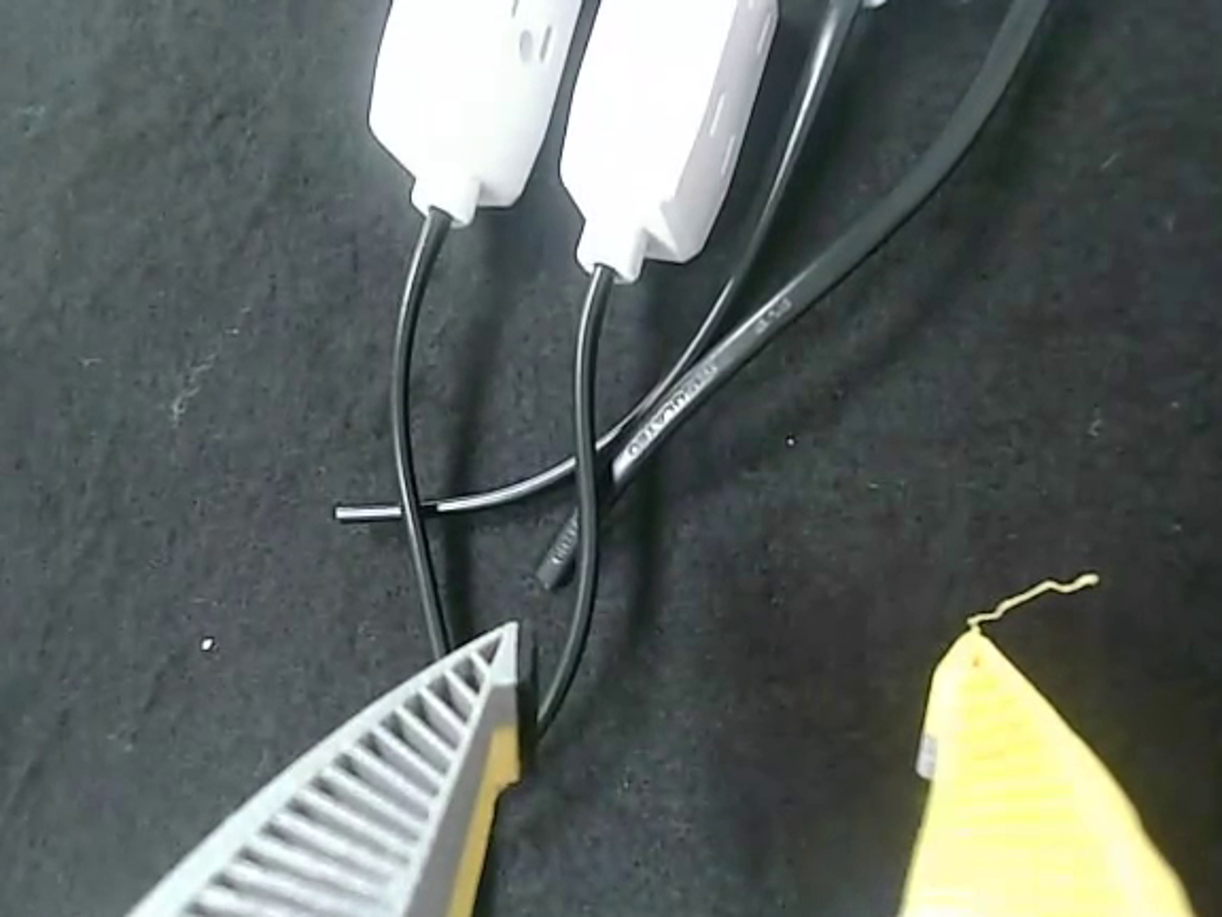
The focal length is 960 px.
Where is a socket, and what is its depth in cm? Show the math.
Location: (476, 96)
Edge pixels: (375, 76), (549, 122)
Size in the image = sqrt((549 - 375)**2 + (122 - 76)**2) = 180 px
Real size ~ 3.3 cm
Depth = focal length * real size / size in the image = 960 * 3.3 / 180 = 17.6 cm
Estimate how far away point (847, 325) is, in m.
0.162
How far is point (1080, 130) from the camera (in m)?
0.155
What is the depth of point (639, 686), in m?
0.161
